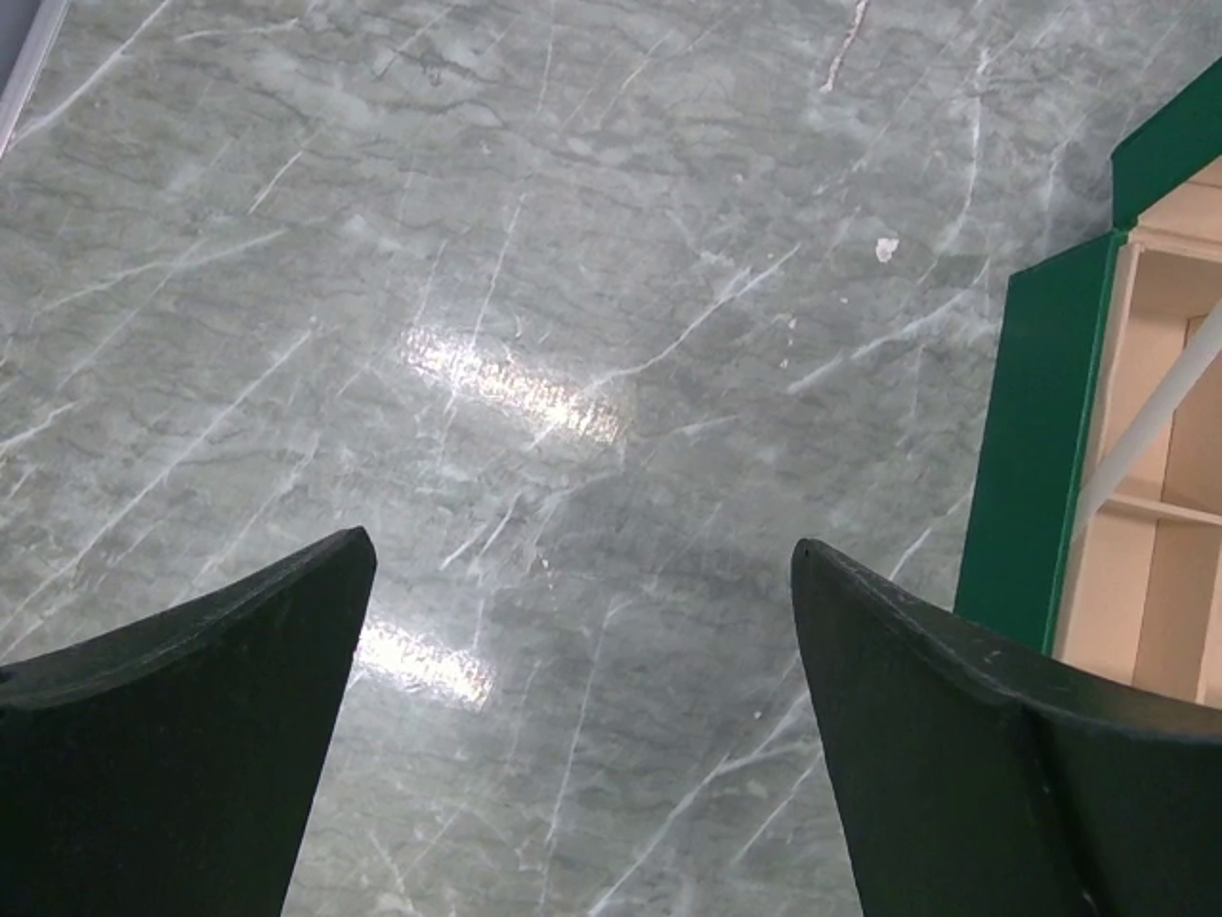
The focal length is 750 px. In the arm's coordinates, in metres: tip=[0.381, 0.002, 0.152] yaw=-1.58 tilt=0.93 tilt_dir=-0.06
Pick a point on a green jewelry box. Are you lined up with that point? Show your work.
Green jewelry box: at (1100, 323)
Spot straight below the gripper: (567, 526)
Gap right in the picture ≈ 0.169 m
Gap up in the picture ≈ 0.070 m
Picture right, in the arm's axes = (cos(yaw), sin(yaw)) = (cos(-1.58), sin(-1.58)) = (-0.009, -1.000)
Picture up, in the arm's axes = (-sin(yaw), cos(yaw)) = (1.000, -0.009)
Move = gap right × picture right + gap up × picture up = 0.169 × (-0.009, -1.000) + 0.070 × (1.000, -0.009) = (0.068, -0.170) m
New position = tip + move = (0.381, 0.002) + (0.068, -0.170) = (0.449, -0.168) m
Length of the move = √(0.068² + (-0.170)²) = 0.183 m
Lined up (within 0.02 m)? 0.183 ≥ 0.02, so no
